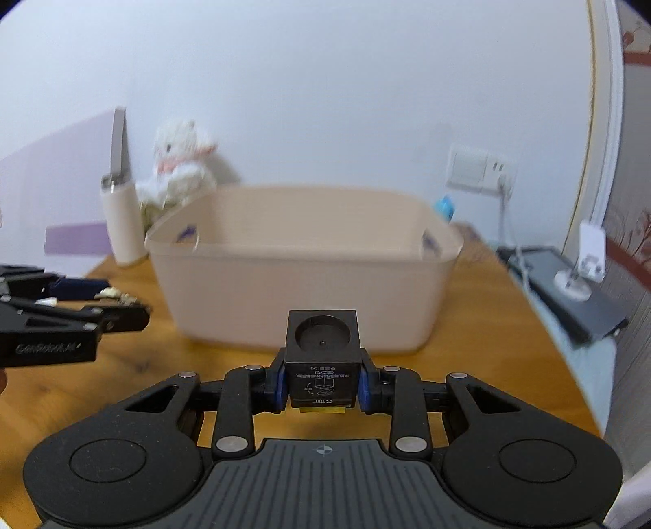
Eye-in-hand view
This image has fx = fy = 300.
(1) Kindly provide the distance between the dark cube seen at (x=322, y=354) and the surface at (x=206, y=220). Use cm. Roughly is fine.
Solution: 33 cm
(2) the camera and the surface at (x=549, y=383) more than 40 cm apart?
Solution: no
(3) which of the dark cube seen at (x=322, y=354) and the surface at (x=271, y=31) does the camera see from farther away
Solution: the surface at (x=271, y=31)
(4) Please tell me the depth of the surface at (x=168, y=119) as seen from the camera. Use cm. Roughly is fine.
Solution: 56 cm
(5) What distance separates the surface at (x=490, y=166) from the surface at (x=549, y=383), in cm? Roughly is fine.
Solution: 50 cm
